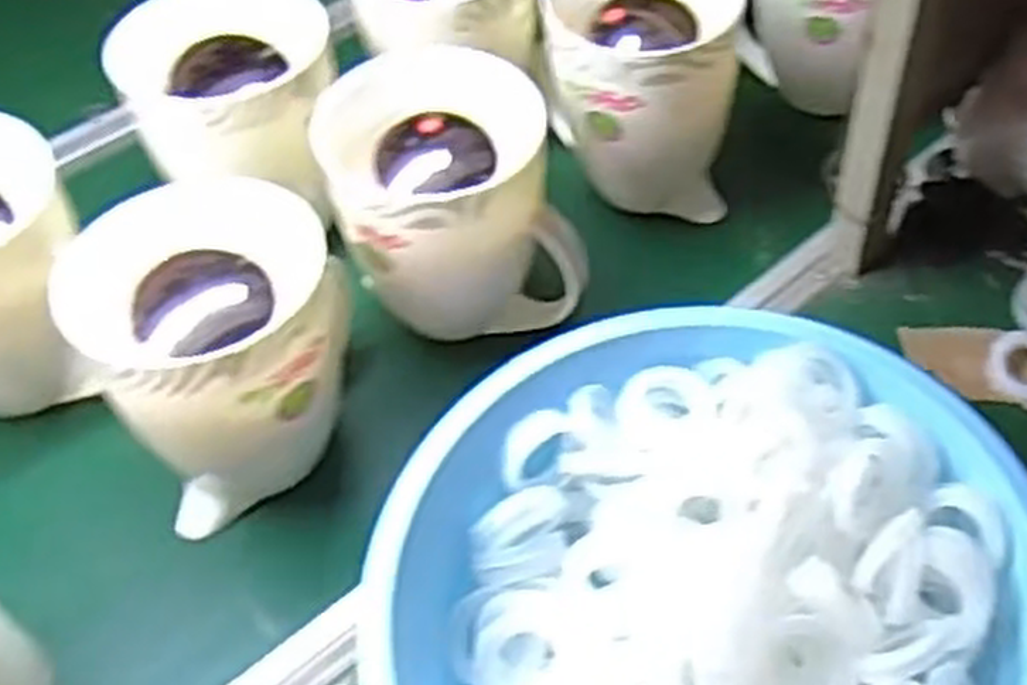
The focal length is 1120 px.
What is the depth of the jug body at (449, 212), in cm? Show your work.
Opposite edges: (406, 49), (486, 336)
Actual size ~ 21.7 cm
Apparent size = sqrt((486 - 406)**2 + (336 - 49)**2) = 298 px
Distance = focal length * actual size / apparent size = 1120 * 21.7 / 298 = 81.6 cm
